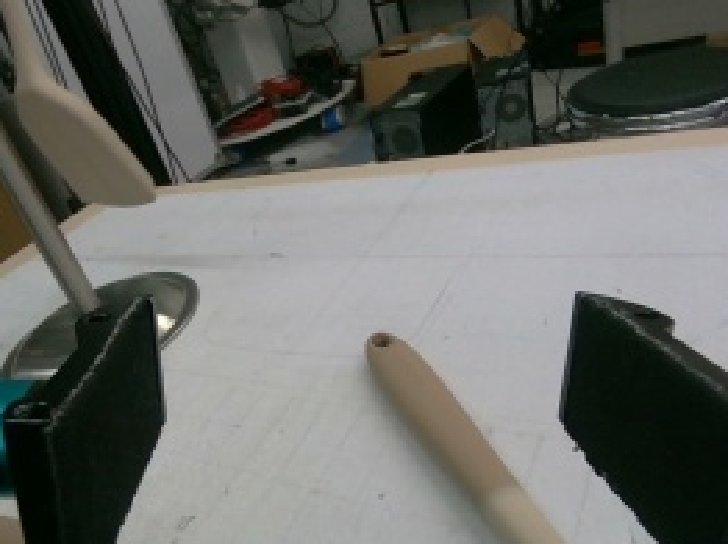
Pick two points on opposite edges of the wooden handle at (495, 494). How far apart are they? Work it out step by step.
Physical size ~ 1.5 cm
Endpoints: (480, 506), (516, 479)
Size in pixels = sqrt((516 - 480)**2 + (506 - 479)**2) = 45 px
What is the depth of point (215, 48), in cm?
333.1
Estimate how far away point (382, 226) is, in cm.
42.6
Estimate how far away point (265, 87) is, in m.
3.259
